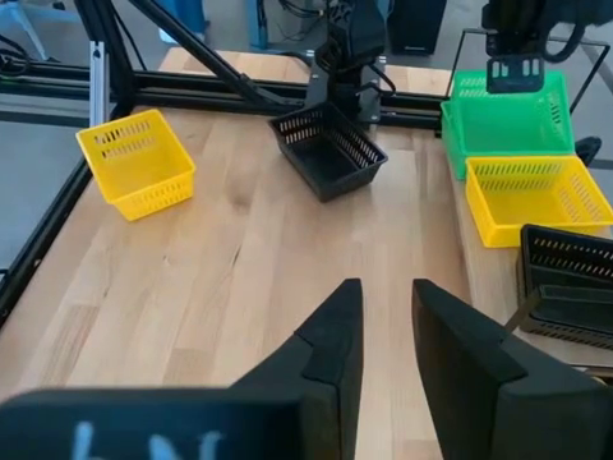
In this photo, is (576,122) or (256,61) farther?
(576,122)

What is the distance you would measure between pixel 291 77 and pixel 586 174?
0.536 meters

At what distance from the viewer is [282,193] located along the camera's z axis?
0.610 m

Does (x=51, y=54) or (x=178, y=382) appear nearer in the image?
(x=178, y=382)

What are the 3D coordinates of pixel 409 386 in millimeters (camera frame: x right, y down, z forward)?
(110, 166, 433)

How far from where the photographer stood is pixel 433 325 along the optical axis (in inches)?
3.30

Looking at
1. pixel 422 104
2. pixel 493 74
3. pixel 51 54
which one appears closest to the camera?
pixel 493 74

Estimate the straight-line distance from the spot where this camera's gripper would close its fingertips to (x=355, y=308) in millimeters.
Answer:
25

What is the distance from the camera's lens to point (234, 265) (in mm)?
531

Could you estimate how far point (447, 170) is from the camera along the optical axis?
2.099 feet

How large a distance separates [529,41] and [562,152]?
164mm

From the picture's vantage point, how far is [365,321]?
0.481 metres

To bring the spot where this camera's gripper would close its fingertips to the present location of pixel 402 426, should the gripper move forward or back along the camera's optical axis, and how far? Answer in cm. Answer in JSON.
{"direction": "forward", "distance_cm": 30.1}

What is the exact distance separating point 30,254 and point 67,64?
405 millimetres

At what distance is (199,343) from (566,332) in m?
0.385

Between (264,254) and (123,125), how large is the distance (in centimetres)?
29.5

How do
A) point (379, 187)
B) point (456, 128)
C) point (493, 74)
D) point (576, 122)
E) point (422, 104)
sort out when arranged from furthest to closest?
point (576, 122) → point (422, 104) → point (379, 187) → point (456, 128) → point (493, 74)

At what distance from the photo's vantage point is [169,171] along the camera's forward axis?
2.073 ft

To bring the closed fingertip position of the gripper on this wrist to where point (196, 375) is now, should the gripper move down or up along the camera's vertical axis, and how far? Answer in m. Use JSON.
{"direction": "down", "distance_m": 0.134}

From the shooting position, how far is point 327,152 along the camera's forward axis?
25.98 inches

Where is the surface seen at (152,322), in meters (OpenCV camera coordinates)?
(-0.172, 0.104, 0.483)

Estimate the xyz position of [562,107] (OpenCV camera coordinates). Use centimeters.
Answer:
(34.6, -16.5, 52.6)

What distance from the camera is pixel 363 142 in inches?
24.08

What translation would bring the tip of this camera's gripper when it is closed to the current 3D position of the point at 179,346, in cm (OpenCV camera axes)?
(-15.7, 10.9, 35.6)

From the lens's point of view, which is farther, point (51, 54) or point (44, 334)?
point (51, 54)

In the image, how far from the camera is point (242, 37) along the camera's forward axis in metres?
2.531

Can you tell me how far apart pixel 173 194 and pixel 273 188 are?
0.455 ft
